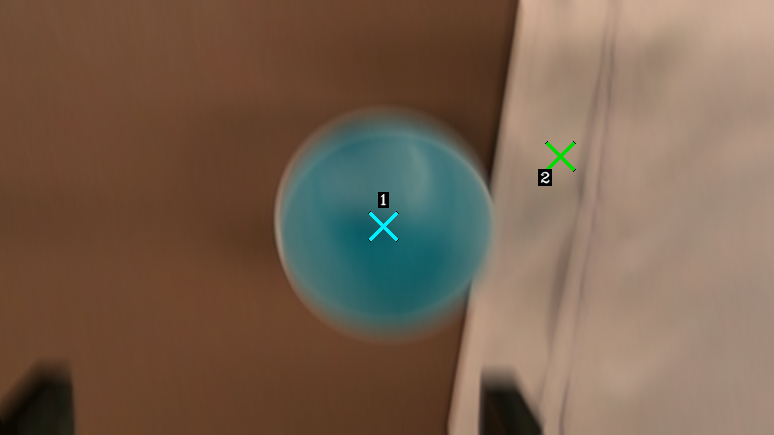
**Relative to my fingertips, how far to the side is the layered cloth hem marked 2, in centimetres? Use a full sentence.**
The off-center distance of the layered cloth hem marked 2 from the gripper centerline is 11.9 centimeters to the right.

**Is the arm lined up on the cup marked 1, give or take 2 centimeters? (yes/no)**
No.

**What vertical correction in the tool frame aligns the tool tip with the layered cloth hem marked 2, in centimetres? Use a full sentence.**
For the arm to point straight at the layered cloth hem marked 2, its up/down shift in the gripper's own frame is 4.5 centimeters up.

